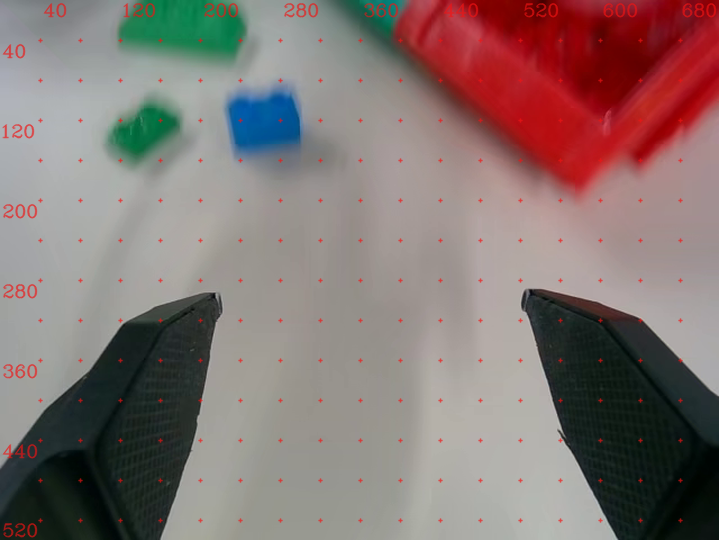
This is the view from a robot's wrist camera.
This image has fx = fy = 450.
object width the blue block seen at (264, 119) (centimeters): 3.3
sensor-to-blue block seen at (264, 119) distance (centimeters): 20.2
